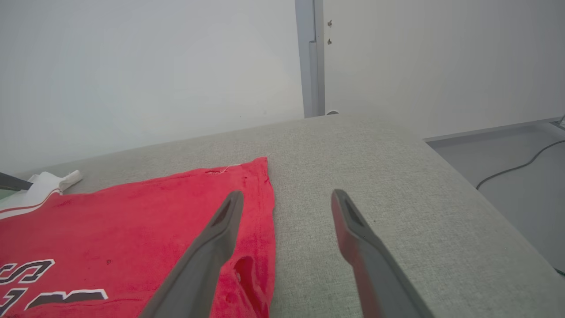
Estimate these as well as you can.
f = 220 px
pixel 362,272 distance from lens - 0.067 m
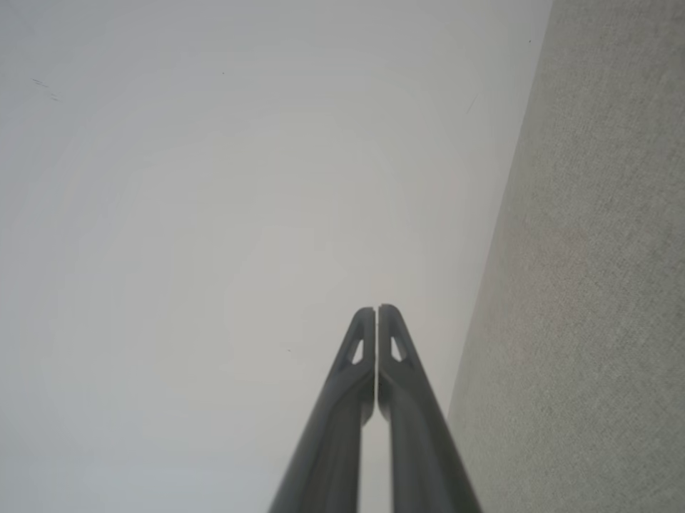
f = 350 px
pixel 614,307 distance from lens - 0.189 m
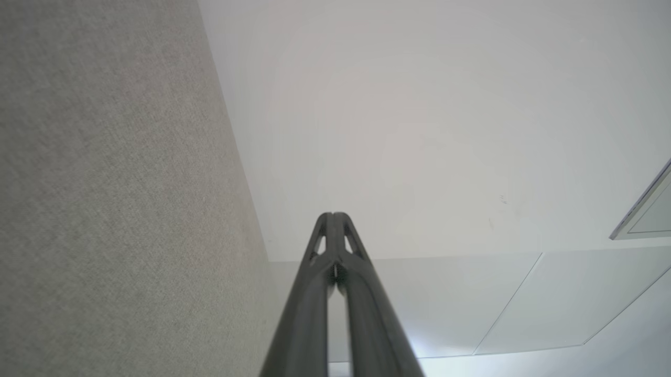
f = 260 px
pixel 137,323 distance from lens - 0.183 m
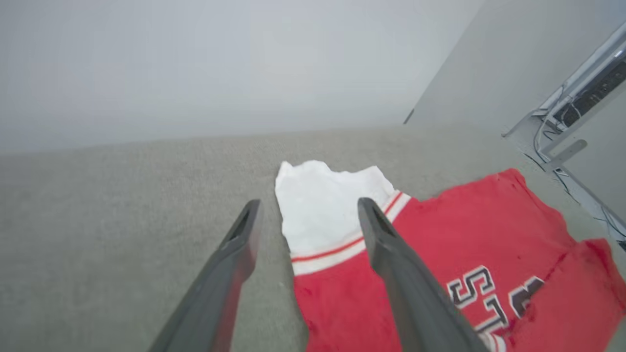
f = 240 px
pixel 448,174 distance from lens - 0.422 m
